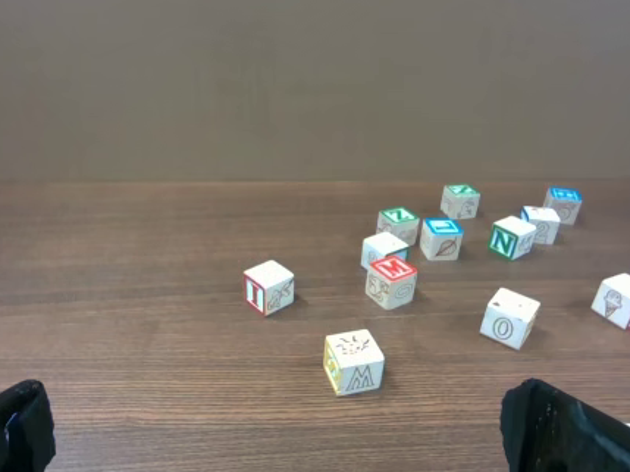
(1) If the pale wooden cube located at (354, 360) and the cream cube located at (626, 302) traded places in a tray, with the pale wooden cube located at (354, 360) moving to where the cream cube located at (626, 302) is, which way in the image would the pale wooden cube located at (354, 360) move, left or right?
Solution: right
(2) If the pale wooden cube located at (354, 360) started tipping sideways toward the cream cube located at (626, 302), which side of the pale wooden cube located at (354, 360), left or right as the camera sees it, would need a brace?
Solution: right
